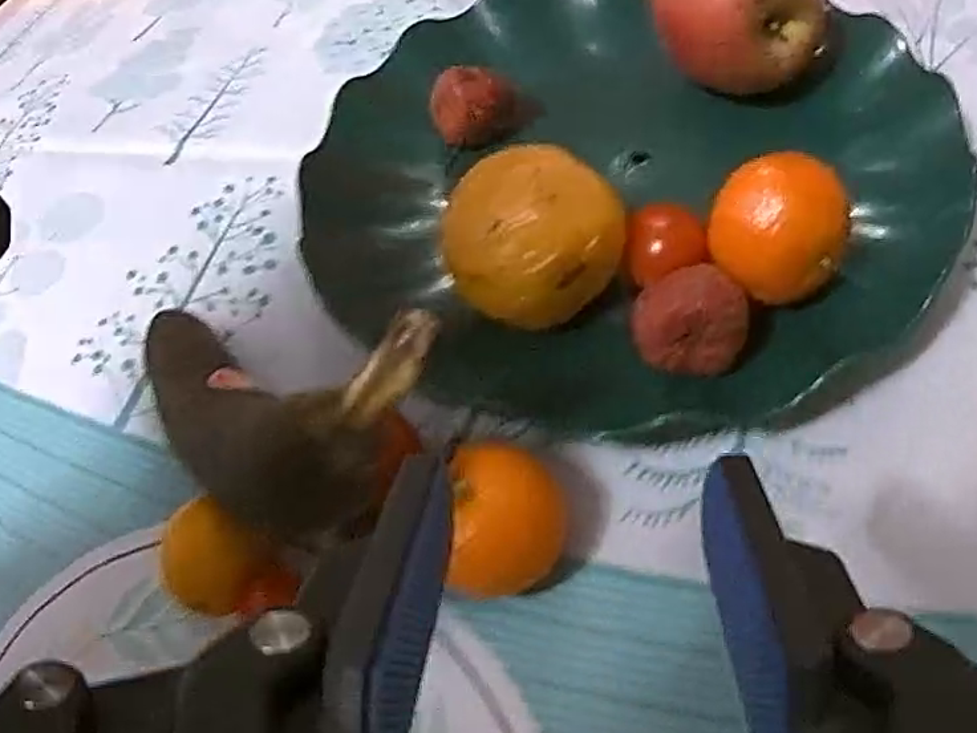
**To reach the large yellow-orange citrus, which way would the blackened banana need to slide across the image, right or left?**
right

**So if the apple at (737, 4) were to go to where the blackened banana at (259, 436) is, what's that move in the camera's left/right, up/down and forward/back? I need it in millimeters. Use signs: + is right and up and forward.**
[-134, -136, -102]

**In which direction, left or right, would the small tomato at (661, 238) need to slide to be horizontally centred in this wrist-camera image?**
left

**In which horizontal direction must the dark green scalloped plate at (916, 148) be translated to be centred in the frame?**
left

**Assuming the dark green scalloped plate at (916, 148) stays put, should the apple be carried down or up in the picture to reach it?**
down

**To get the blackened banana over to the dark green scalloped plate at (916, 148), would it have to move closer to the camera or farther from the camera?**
farther

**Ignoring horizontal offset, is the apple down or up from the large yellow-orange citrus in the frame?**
up

